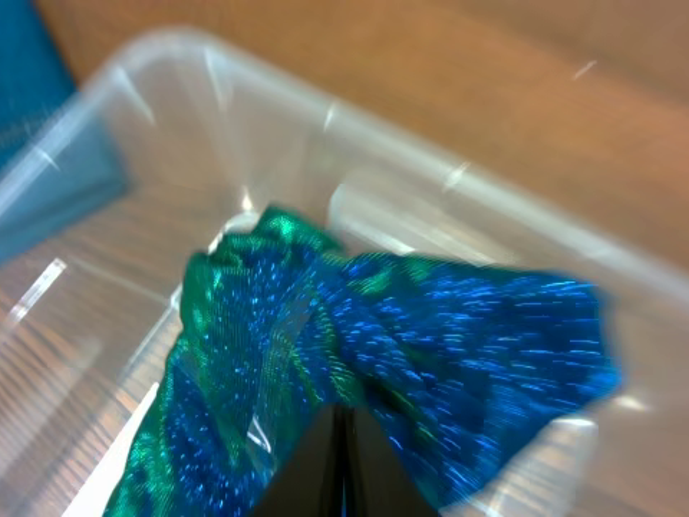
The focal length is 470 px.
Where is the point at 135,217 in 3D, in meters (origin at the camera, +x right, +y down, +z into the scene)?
(-0.141, -0.028, 0.312)

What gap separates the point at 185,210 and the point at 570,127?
10.85 inches

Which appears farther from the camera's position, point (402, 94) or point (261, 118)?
point (402, 94)

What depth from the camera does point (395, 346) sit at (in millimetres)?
165

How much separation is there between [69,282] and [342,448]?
27.7 cm

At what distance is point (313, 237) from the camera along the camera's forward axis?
0.664 ft

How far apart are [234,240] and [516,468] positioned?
190mm

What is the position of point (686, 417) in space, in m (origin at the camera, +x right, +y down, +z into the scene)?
(0.192, 0.089, 0.260)

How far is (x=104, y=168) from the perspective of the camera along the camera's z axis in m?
0.308

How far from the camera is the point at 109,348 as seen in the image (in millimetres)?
281

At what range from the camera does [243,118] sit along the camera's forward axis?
204mm

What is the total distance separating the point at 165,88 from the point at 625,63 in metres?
0.329

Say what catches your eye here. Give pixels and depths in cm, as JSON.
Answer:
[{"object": "bin", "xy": [461, 216], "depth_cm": 17.5}]

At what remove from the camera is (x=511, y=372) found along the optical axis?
16.1 cm

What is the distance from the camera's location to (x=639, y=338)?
0.276 metres

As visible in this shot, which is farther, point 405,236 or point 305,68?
point 305,68

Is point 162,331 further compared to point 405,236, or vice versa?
point 162,331

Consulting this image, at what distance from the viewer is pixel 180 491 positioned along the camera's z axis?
0.599ft
